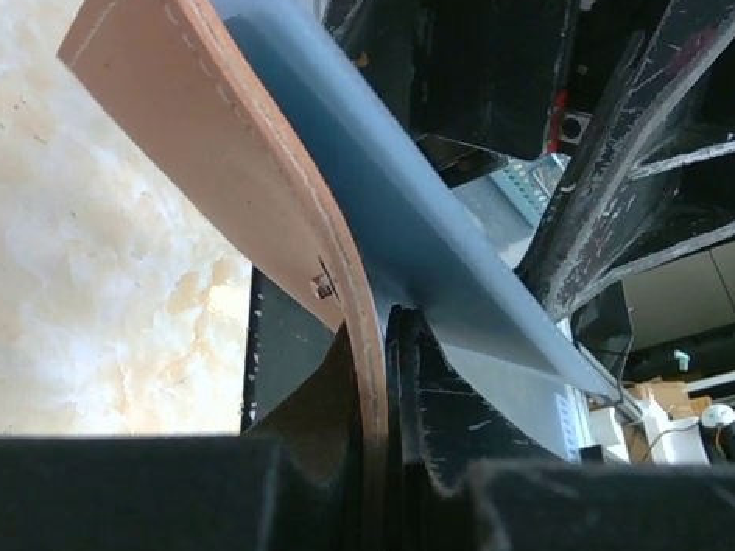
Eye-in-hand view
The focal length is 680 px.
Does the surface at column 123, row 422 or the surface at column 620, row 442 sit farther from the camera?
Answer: the surface at column 620, row 442
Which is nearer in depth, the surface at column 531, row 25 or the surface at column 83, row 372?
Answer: the surface at column 531, row 25
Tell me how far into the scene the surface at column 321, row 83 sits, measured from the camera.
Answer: 9.1 cm
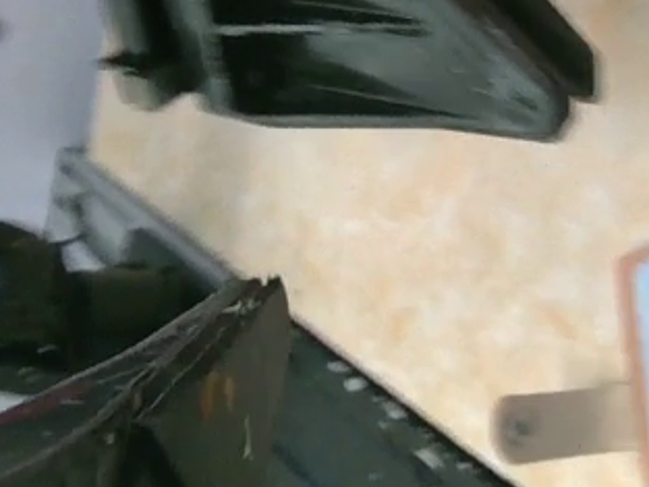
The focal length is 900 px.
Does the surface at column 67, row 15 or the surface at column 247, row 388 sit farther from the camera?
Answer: the surface at column 67, row 15
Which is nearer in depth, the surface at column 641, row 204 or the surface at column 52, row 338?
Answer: the surface at column 641, row 204
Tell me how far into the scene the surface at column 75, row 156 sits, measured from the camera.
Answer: 82.1 cm
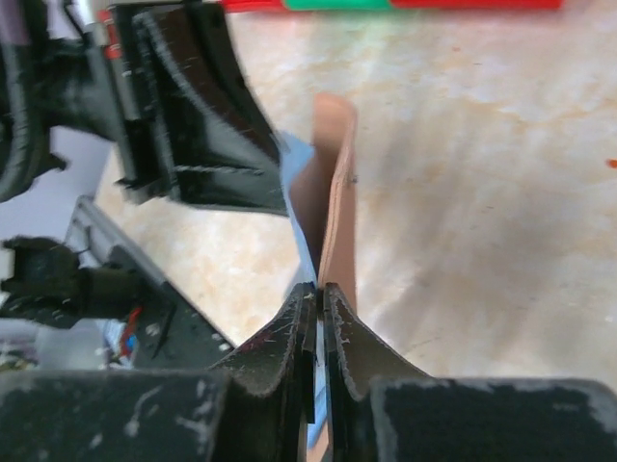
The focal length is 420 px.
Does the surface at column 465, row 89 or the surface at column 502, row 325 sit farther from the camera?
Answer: the surface at column 465, row 89
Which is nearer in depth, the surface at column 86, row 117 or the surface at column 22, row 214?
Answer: the surface at column 86, row 117
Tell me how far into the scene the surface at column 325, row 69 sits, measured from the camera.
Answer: 37.6 cm
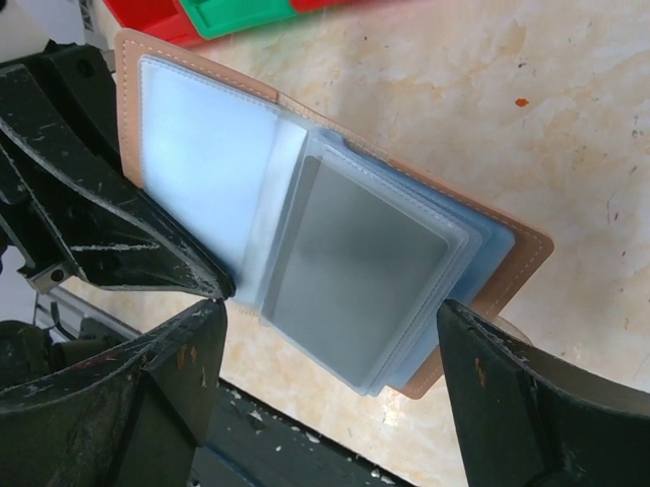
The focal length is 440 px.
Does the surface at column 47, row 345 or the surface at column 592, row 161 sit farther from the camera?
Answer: the surface at column 47, row 345
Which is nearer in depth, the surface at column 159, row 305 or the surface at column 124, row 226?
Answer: the surface at column 124, row 226
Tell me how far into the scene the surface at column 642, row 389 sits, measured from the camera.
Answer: 19.9 cm
